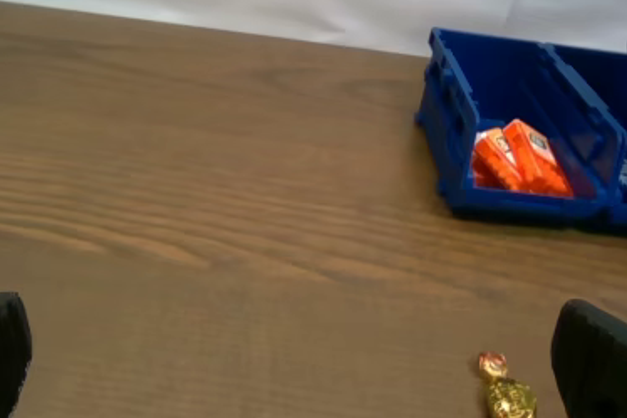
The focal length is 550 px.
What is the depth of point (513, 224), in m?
0.384
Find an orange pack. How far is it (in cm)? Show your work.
Position in the image: (544, 173)
Edge pixels: (513, 121), (550, 194)
Size in pixels = √((550 − 513)² + (194 − 121)²) = 82 px
Actual size ≈ 5.8 cm
Distance = focal length × actual size / size in pixels = 550 × 5.8 / 82 = 38.9 cm
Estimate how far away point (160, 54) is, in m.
0.550
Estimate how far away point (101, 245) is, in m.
0.326
